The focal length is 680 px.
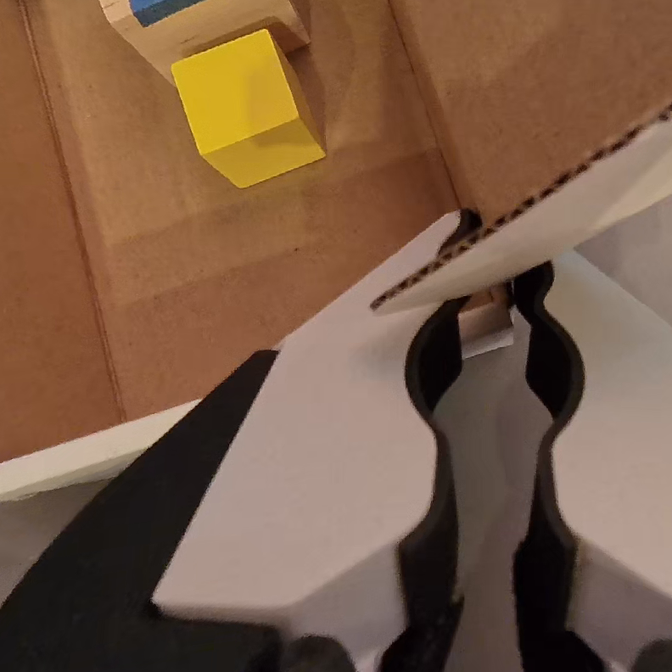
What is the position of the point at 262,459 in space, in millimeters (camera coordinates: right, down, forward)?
(-7, 14, 84)

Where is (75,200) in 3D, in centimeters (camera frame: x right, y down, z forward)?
(-6.7, -3.9, 20.8)

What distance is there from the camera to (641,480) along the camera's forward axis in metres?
0.072

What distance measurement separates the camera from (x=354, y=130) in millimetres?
189

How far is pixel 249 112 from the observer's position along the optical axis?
6.65 inches

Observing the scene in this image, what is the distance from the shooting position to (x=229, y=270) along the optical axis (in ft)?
0.637

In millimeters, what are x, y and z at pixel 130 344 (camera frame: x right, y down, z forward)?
(-50, 1, 199)

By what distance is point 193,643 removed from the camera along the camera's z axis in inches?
2.66

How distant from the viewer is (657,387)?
0.083 m

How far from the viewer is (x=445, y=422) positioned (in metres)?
0.176

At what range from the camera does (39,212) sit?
0.623ft

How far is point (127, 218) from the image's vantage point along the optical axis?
203mm
